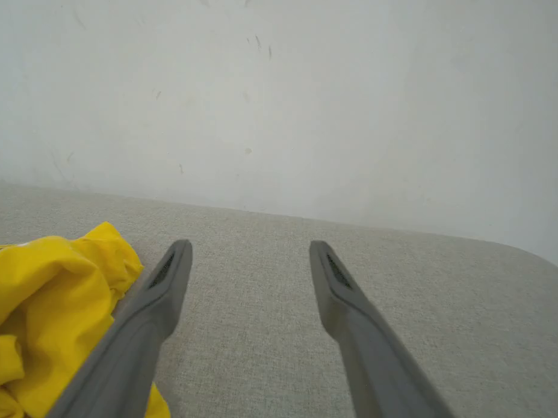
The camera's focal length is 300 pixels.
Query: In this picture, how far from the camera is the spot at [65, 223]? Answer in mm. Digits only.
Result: 317
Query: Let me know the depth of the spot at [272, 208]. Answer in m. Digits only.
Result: 0.561
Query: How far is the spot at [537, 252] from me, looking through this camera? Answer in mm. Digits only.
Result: 565
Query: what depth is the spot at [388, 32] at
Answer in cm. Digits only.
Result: 40.8
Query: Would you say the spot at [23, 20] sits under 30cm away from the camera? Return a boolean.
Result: false
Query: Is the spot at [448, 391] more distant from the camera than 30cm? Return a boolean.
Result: false
